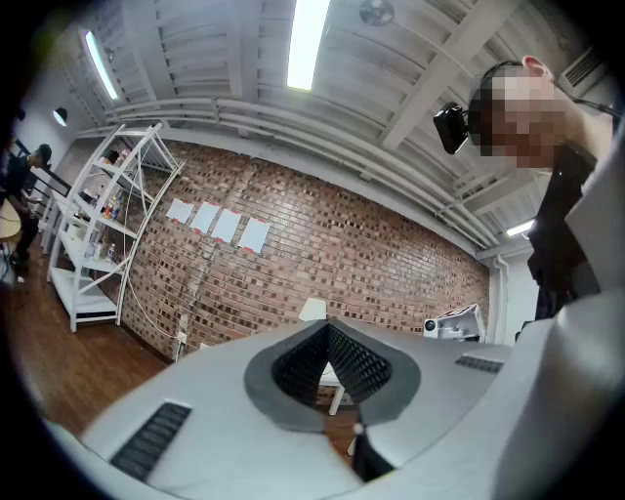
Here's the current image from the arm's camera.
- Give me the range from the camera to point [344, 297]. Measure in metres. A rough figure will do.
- 1.3 m
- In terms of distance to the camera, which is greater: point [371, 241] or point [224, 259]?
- point [371, 241]
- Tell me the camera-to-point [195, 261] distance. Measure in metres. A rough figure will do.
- 1.1 m
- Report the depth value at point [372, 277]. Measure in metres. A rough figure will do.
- 1.5 m
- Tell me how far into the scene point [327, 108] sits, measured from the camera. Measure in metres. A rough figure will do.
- 1.3 m
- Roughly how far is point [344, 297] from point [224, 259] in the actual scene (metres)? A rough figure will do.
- 1.1 m
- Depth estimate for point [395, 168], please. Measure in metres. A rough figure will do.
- 1.5 m
